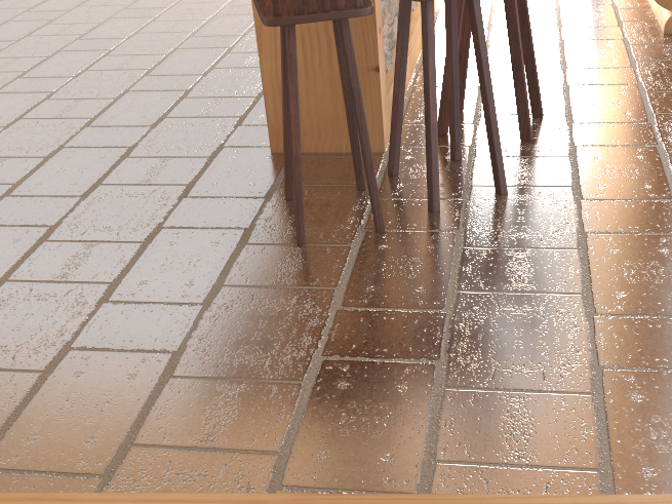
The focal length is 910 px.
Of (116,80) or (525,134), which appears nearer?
(525,134)

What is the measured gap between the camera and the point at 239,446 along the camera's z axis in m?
2.46

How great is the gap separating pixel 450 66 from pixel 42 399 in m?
2.03

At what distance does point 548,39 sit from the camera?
214 inches

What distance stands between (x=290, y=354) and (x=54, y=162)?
2073 millimetres

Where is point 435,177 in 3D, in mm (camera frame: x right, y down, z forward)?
(385, -290, 3500)

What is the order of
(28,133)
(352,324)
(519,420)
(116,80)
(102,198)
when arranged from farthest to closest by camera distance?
(116,80), (28,133), (102,198), (352,324), (519,420)

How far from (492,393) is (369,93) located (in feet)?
6.00

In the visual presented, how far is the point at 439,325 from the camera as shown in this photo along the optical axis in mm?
2863

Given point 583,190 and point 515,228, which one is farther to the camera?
point 583,190

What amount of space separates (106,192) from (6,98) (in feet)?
5.52

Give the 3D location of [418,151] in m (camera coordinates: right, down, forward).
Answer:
(0.37, -0.46, 4.09)

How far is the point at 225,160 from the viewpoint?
13.7ft

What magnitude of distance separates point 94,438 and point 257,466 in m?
0.48

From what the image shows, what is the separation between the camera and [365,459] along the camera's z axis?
2.37m

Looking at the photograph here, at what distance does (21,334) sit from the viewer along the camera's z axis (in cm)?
304

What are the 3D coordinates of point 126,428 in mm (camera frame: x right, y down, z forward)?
(-577, 486, 2567)

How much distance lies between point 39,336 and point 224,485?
1.02m

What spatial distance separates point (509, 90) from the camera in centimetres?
469

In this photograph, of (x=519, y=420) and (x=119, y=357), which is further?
(x=119, y=357)

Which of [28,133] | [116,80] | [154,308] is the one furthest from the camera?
[116,80]

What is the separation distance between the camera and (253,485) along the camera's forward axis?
2325mm

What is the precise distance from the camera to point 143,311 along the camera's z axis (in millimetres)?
3097
